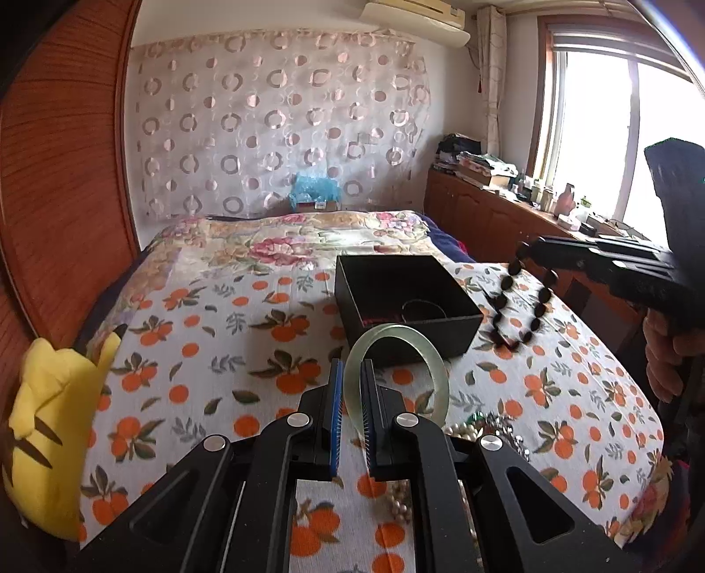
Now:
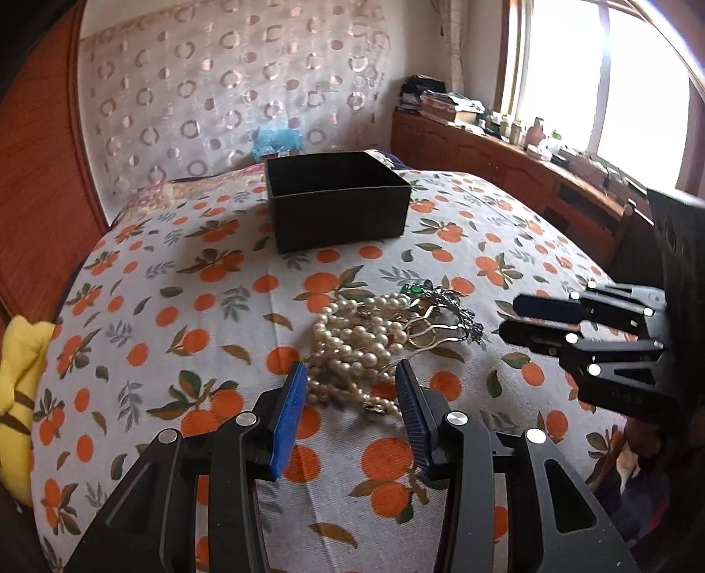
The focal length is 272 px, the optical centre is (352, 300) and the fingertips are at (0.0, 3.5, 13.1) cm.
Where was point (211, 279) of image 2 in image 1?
[290, 390]
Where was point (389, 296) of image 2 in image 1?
[459, 426]
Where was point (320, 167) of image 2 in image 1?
[391, 272]
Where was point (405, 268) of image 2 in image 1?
[469, 392]
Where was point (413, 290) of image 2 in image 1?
[477, 420]
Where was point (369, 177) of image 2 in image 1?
[436, 287]
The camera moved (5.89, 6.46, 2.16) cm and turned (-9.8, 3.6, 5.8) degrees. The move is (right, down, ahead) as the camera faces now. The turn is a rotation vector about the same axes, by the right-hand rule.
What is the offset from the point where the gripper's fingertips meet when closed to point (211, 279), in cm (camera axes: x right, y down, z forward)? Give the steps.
Match in image 1: (290, 390)
Lens distortion: too large to triangulate
Depth by eye ≈ 21.2 cm
Right of the camera ≈ -12.1 cm
Down from the camera ≈ -1.8 cm
Offset = (right, down, depth) - fingertips = (-12.1, -1.8, 21.2) - (0.0, 3.5, 13.1) = (-12.1, -5.3, 8.1) cm
Would closing now pinch that exact spot? no
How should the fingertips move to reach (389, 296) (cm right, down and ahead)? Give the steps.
Match in image 1: (459, 426)
Lens distortion: too large to triangulate
Depth by eye ≈ 18.1 cm
Right of the camera = (x - centre x) × depth / focal length = (389 - 352) × 18.1 / 272 = 2.5 cm
Down from the camera = (y - centre y) × depth / focal length = (296 - 300) × 18.1 / 272 = -0.3 cm
Offset = (right, down, depth) - fingertips = (2.5, -0.3, 18.1) - (0.0, 3.5, 13.1) = (2.5, -3.8, 5.0) cm
Would closing now pinch that exact spot? no
